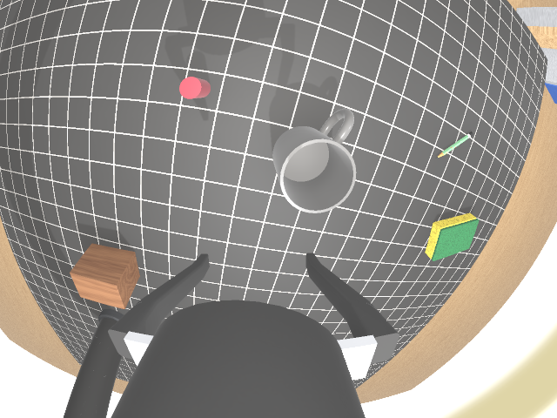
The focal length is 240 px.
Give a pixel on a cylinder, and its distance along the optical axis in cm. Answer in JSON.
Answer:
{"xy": [194, 88], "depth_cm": 19.2}

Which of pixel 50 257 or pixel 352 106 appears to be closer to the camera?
pixel 352 106

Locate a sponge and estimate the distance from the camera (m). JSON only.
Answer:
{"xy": [451, 236], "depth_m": 0.352}

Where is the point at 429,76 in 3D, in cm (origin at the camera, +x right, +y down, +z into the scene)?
(21.3, -18.7, 24.8)

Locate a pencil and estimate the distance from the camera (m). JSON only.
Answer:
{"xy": [455, 144], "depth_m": 0.294}

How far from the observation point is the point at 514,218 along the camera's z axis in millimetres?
1494

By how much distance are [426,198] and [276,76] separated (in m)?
0.301

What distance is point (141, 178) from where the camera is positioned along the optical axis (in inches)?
10.96

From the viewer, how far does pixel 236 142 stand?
273 millimetres

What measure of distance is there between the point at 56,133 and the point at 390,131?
48.2 cm

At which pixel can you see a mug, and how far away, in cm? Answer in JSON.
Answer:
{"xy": [316, 165], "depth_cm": 29.3}

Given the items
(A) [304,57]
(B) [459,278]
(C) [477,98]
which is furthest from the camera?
(B) [459,278]

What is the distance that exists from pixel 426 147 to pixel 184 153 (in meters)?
0.343

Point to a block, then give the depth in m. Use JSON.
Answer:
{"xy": [106, 275], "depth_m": 0.268}

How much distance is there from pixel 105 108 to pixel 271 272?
1.136ft

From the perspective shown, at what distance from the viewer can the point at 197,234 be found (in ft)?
1.073

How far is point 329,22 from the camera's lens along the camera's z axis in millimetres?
213

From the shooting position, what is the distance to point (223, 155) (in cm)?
27.9

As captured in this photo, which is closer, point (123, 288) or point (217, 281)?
point (123, 288)

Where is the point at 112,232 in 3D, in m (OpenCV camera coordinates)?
(-0.264, 0.038, 0.310)

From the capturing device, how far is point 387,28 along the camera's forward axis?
216 millimetres

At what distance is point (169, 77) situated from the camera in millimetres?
226
